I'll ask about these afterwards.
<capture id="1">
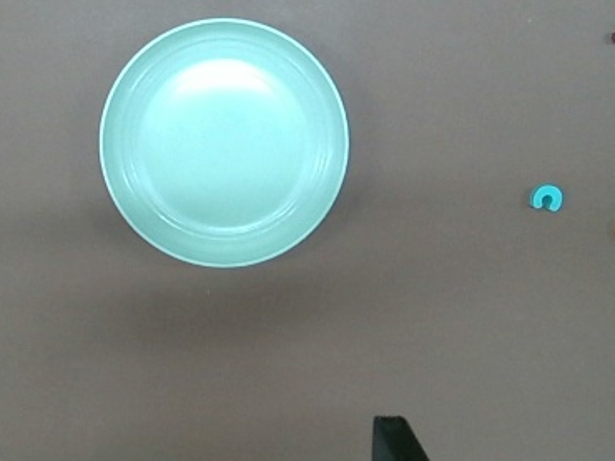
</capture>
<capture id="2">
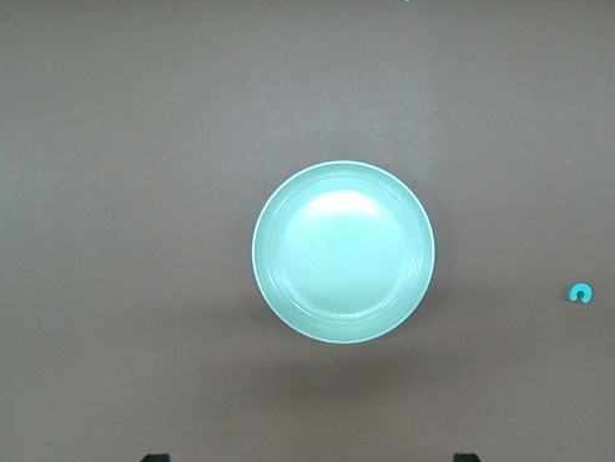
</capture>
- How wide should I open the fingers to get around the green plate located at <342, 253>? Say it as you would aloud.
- twenty centimetres
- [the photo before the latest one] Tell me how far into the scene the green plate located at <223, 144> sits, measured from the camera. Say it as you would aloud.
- fifty-three centimetres
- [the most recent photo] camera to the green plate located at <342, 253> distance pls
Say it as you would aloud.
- fifty-three centimetres
